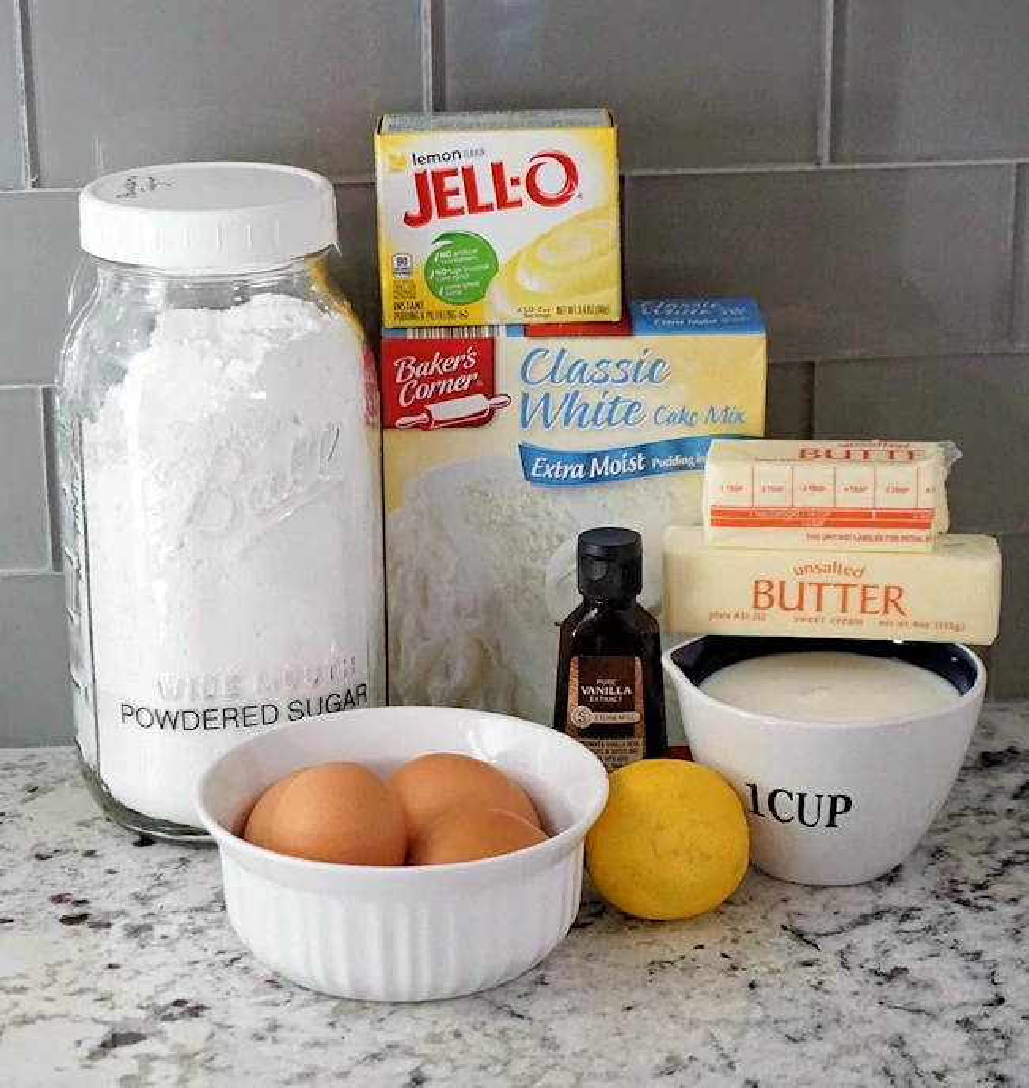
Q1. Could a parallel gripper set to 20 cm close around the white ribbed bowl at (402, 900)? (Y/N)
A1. Y

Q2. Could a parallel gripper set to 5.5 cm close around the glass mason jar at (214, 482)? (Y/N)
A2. N

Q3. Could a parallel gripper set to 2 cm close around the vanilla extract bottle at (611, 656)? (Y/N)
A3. N

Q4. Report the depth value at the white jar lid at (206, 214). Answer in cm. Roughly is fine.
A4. 88 cm

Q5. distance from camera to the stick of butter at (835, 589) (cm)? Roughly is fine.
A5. 91 cm

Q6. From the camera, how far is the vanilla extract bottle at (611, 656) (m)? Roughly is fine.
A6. 0.93 m

